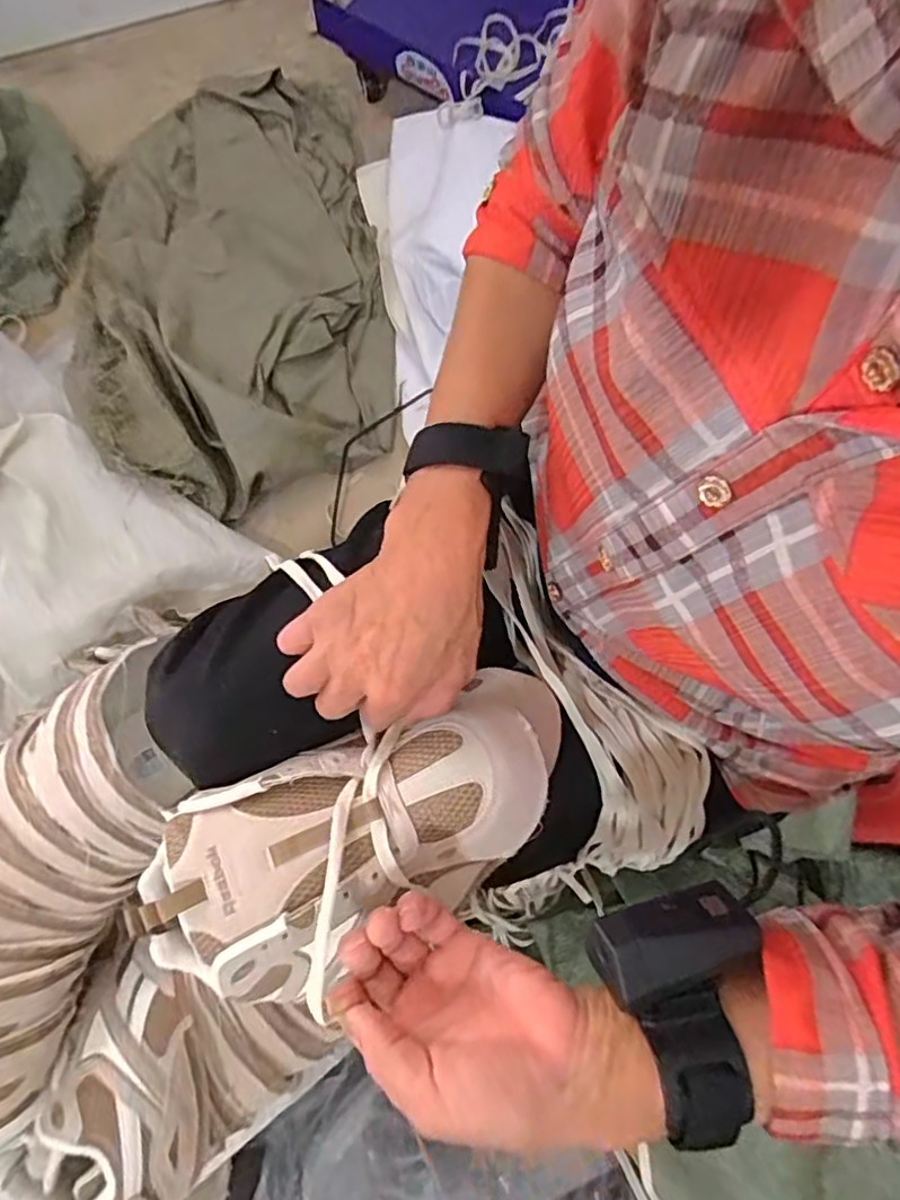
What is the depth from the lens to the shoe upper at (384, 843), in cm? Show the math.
Opposite edges: (139, 916), (559, 737)
Real size across the line of sight ≈ 25.1 cm
Size in pixels = √((559 − 139)² + (916 − 737)²) = 457 px
Focal length ≈ 660 px
Depth = focal length × real size ÷ size in pixels = 660 × 25.1 ÷ 457 = 36.2 cm
